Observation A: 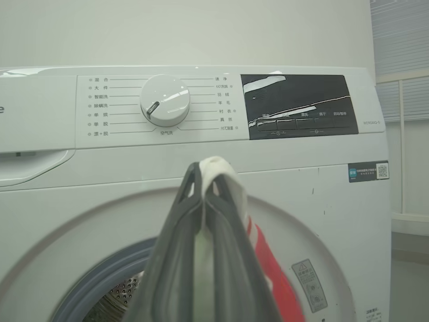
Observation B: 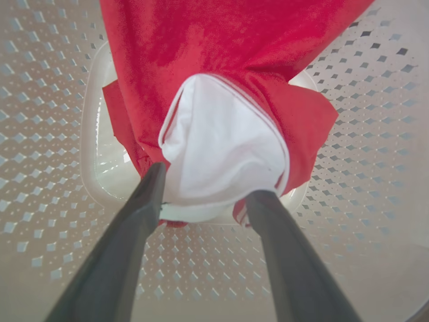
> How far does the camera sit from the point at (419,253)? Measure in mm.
162 mm
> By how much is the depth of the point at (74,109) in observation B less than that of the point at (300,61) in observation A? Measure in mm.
130 mm
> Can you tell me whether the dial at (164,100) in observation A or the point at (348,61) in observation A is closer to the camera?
the dial at (164,100) in observation A
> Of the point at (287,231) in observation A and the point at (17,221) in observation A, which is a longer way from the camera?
the point at (287,231) in observation A
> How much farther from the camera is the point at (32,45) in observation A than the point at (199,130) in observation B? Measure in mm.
121 mm
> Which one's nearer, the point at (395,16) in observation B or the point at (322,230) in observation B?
the point at (395,16) in observation B
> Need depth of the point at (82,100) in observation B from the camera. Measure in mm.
188 mm
